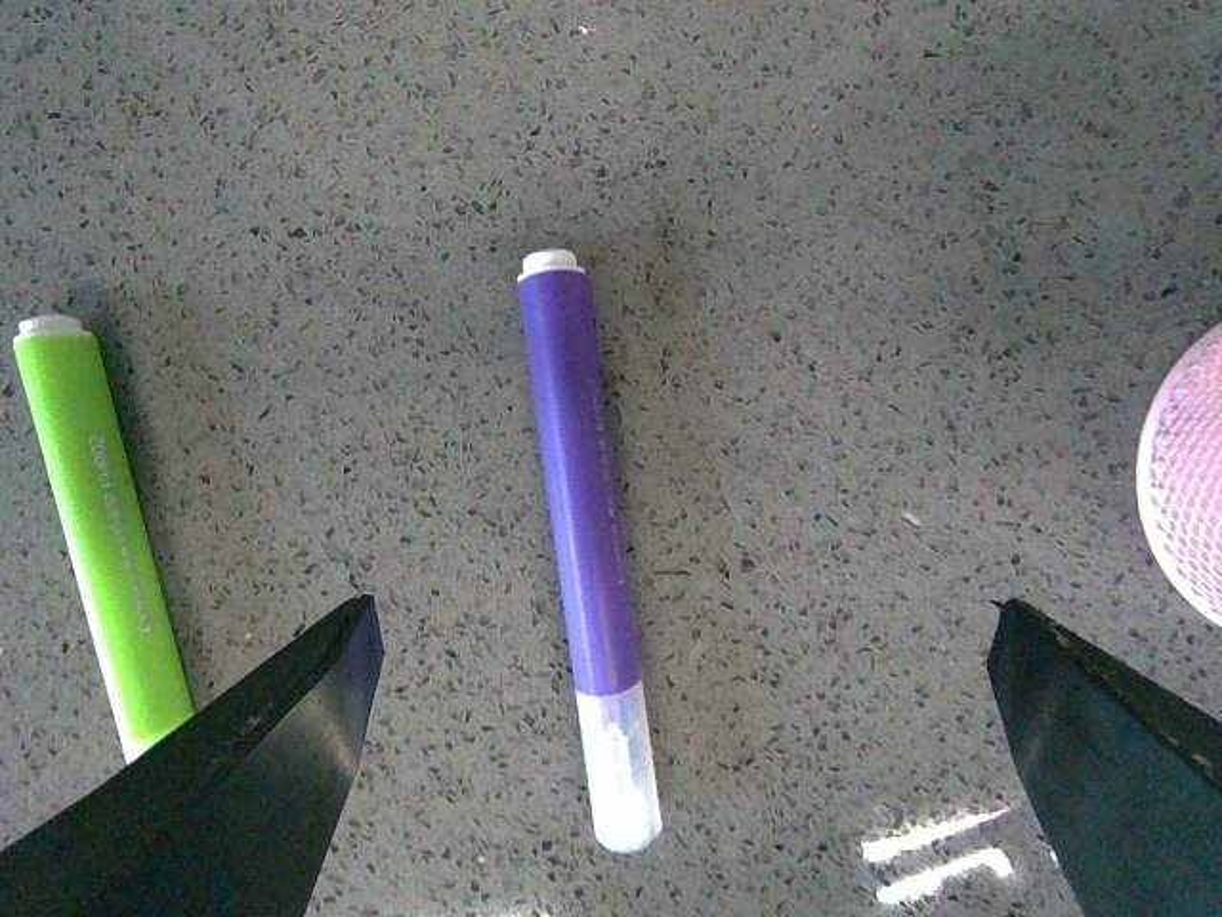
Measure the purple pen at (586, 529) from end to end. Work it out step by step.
Physical size ≈ 13.6 cm
Opposite edges: (549, 250), (629, 852)
Apparent size = √((629 − 549)² + (852 − 250)²) = 607 px
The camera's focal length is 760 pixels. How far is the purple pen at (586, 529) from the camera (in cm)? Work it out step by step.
Distance = focal length × physical size / apparent size = 760 × 13.6 / 607 = 17.0 cm
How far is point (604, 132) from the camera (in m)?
0.172
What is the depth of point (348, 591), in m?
0.177
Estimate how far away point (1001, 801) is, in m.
0.172
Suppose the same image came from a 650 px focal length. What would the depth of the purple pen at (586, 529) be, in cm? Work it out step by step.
Distance = focal length × physical size / apparent size = 650 × 13.6 / 607 = 14.6 cm
